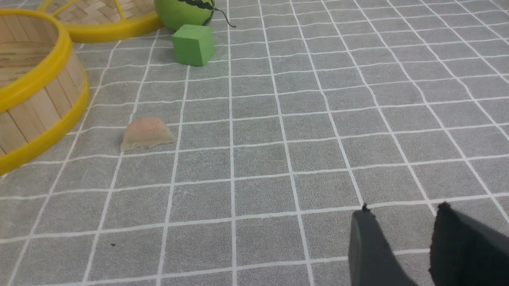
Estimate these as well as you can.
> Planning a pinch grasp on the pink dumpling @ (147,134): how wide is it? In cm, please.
About 4.2 cm.
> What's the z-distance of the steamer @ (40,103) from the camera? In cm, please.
About 30.6 cm.
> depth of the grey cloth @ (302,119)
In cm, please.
About 34.0 cm.
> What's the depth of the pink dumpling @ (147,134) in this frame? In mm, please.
About 331 mm.
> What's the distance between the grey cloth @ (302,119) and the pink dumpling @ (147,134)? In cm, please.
About 14.4 cm.
